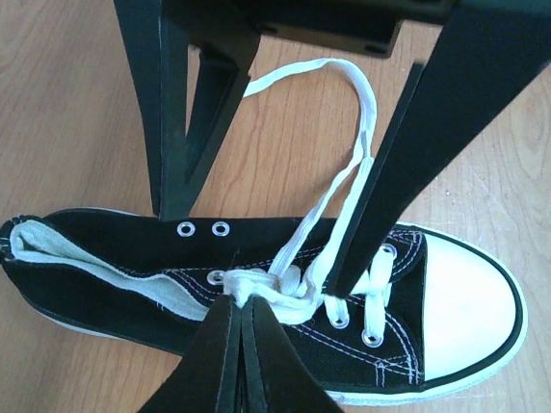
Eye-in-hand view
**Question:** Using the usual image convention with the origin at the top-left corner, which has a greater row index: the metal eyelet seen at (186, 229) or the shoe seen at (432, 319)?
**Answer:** the shoe

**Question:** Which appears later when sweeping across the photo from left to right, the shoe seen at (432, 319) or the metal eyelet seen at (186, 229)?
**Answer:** the shoe

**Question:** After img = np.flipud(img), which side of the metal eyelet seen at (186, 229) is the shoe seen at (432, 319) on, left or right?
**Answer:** right

